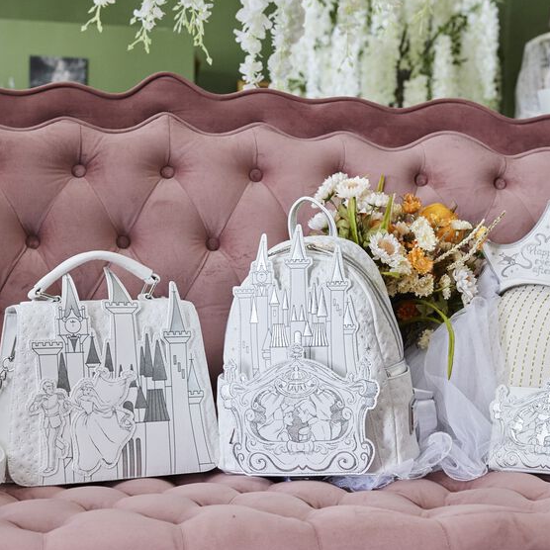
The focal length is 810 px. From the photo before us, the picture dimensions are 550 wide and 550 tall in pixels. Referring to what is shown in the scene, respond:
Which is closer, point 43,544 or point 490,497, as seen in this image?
point 43,544

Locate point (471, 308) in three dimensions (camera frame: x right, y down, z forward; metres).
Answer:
(0.34, 0.06, 1.42)

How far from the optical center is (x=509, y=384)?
1.36m

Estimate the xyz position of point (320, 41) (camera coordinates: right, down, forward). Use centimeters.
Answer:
(27, -142, 487)

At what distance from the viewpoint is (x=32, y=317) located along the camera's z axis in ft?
4.07

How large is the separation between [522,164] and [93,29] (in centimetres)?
397

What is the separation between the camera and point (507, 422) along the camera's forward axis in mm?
1300

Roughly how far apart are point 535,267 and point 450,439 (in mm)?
355

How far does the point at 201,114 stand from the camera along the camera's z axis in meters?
1.65

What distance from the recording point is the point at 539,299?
1.41 m

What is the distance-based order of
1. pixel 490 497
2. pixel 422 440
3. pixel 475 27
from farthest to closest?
pixel 475 27 → pixel 422 440 → pixel 490 497

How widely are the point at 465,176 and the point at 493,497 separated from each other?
0.74 m

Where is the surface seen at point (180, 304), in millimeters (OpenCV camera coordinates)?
(-155, 48, 1320)

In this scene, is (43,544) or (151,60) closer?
(43,544)

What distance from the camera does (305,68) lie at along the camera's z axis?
5.04 m

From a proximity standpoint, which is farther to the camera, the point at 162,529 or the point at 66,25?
the point at 66,25

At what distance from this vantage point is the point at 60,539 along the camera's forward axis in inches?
33.8

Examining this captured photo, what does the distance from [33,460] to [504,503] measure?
68 centimetres

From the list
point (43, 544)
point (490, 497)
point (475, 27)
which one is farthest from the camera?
point (475, 27)

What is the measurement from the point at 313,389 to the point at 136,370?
0.91ft

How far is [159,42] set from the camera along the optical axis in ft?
16.7

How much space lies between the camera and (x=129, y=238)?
155 cm

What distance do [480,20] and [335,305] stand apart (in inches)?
149
